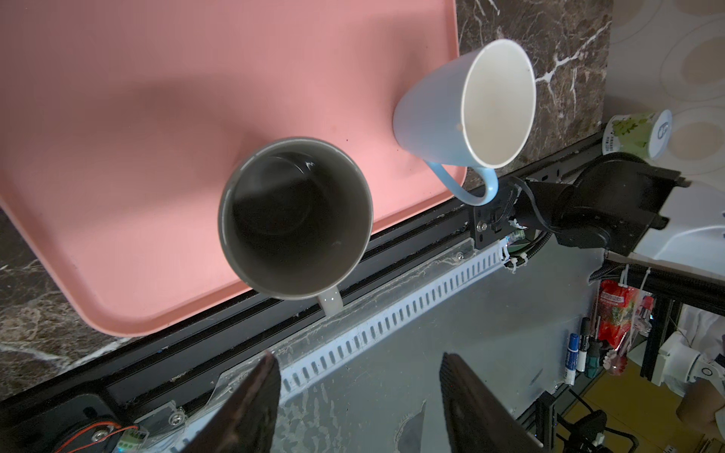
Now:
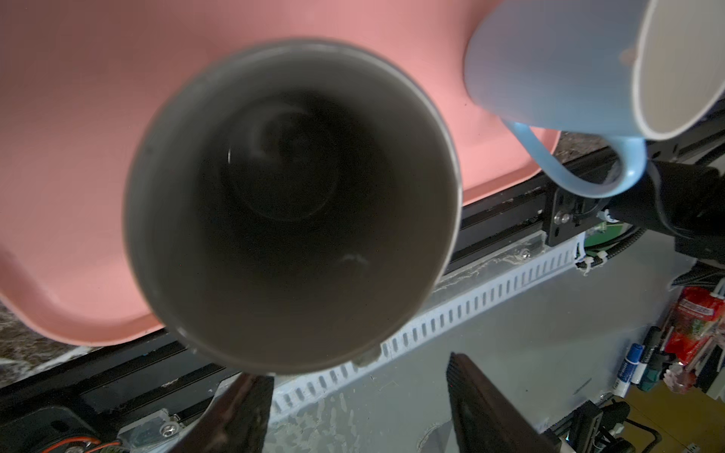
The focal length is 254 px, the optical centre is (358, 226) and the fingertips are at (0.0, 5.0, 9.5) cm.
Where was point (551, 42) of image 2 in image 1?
[430, 117]
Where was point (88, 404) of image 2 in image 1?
[111, 395]
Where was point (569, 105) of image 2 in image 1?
[443, 152]
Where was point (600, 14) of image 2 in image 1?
[446, 106]
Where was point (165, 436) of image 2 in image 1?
[174, 425]
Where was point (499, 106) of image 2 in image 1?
[415, 151]
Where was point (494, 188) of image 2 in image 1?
[423, 207]
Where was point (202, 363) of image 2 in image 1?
[205, 358]
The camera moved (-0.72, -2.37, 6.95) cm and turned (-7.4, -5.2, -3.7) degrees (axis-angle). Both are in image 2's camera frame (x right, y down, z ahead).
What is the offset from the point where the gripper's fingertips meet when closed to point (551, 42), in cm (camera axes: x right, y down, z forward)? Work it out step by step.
In image 1: (430, 117)
Lens distortion: small
Without the rotation = (430, 117) rotated by (7.4, 5.2, 3.7) degrees = (470, 77)
Shift in x = 470 - 551 = -81 px
Pixels from centre = 470 - 358 = 112 px
Depth = (focal length * move right - pixels from centre * move ahead) / shift = (254 * (-0.72) - 112 * 6.95) / (-81) = (-182.88 - 778.4) / (-81) = -961.28 / (-81) = 11.9 cm
Right of the camera ≈ 9.0 cm
Down from the camera ≈ -8.1 cm
From the fingertips = (right, down, depth) - fingertips = (9.0, -8.1, 11.9) - (0.0, 5.0, 9.5) = (9.0, -13.1, 2.4) cm
Between the fingers? no
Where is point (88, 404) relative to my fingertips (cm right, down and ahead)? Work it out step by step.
In image 1: (111, 395)
Lens distortion: small
Without the rotation = (111, 395) rotated by (7.4, 5.2, 3.7) degrees = (158, 328)
Shift in y = 328 - 404 = -76 px
Pixels from centre = 328 - 226 = 102 px
Depth = (focal length * move down - pixels from centre * move ahead) / shift = (254 * (-2.37) - 102 * 6.95) / (-76) = (-601.98 - 708.9) / (-76) = -1310.88 / (-76) = 17.2 cm
Right of the camera ≈ -18.4 cm
Down from the camera ≈ 11.3 cm
From the fingertips = (right, down, depth) - fingertips = (-18.4, 11.3, 17.2) - (0.0, 5.0, 9.5) = (-18.4, 6.3, 7.7) cm
Between the fingers? no
